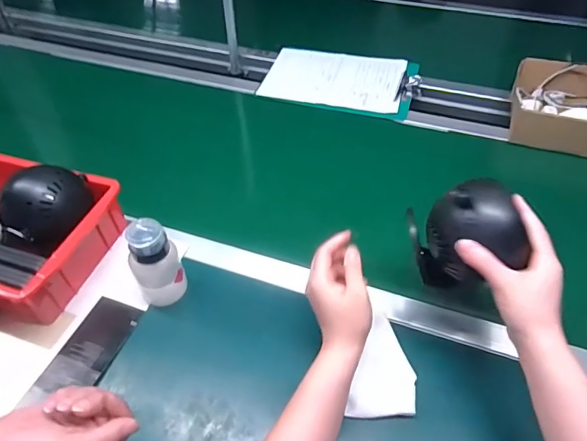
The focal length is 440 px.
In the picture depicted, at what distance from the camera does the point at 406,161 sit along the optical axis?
2.872 feet

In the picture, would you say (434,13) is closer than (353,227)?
No

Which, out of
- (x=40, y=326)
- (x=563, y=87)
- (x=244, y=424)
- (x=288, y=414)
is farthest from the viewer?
(x=563, y=87)

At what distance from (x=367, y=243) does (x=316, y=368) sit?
54.7 centimetres

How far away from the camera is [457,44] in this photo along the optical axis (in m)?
1.286

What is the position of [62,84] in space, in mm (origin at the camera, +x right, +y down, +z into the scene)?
(-664, -391, 1263)

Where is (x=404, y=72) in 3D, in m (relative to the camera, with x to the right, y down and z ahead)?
(0.240, -0.319, 0.947)

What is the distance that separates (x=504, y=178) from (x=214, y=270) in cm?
60.8

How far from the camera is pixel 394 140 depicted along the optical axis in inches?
34.34

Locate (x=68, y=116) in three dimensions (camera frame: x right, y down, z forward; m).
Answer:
(-0.700, -0.322, 1.366)

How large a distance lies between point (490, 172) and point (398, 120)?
20.9 cm

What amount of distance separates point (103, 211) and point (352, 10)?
0.984 m

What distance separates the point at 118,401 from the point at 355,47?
1205 millimetres

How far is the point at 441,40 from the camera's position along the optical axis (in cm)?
129.1

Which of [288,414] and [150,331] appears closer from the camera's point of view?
[288,414]

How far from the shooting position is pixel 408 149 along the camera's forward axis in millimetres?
867

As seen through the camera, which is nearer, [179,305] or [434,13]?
[179,305]

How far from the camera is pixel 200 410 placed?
0.490 meters

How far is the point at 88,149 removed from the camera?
4.883 ft

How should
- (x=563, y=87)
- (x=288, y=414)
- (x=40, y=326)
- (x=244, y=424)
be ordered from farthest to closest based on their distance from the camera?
1. (x=563, y=87)
2. (x=40, y=326)
3. (x=244, y=424)
4. (x=288, y=414)

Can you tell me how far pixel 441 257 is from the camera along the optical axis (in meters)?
0.481

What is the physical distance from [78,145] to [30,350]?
1047 millimetres

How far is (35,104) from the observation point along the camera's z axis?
1228 millimetres
